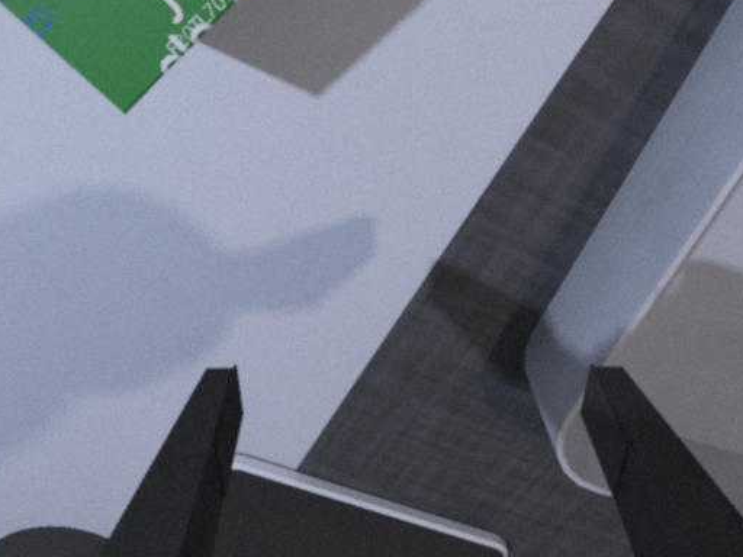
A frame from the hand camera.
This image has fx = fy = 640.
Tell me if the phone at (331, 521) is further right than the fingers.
no
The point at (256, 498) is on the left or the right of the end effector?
left
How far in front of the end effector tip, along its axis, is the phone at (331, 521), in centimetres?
9.3 centimetres
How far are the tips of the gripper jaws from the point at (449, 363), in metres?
0.142 metres
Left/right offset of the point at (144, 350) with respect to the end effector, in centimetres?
10.5 centimetres left
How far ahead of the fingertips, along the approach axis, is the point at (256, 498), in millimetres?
93 millimetres
